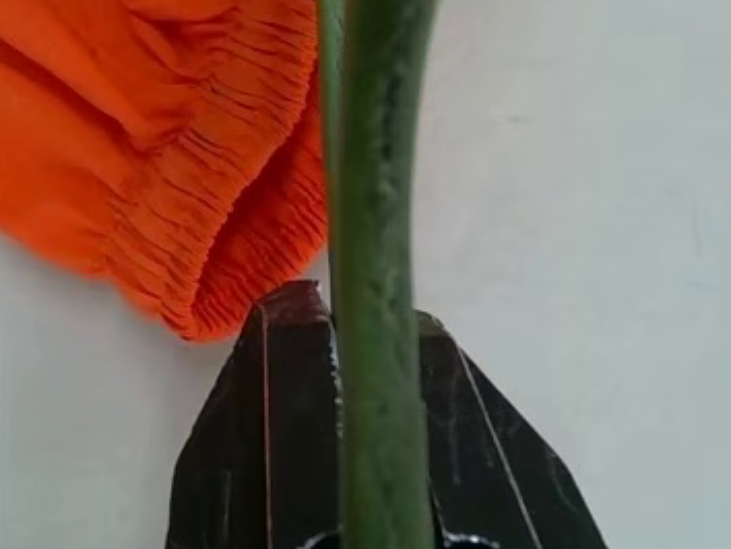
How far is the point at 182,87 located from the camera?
12.3cm

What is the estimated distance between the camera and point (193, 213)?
116mm

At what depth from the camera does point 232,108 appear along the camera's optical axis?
0.119 m

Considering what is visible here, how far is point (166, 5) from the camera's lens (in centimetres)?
12.2

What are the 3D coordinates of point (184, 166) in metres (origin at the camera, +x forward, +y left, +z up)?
(0.118, 0.027, 0.016)

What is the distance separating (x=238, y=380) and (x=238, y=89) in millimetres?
60

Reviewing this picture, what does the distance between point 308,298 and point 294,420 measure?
0.73 inches

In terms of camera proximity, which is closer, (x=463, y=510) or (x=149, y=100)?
(x=463, y=510)

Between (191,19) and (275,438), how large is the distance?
0.079m

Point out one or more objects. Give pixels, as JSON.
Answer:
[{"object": "thin green-grey wire", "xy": [378, 184]}]

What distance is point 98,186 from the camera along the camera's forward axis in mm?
123

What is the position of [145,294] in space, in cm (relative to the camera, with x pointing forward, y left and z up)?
(11.9, 3.3, -0.3)

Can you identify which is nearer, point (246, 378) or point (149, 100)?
point (246, 378)

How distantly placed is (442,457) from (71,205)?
81mm

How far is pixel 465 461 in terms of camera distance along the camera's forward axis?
0.219 ft

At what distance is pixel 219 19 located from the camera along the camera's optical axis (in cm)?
12.3

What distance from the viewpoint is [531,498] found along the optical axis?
6.5 centimetres
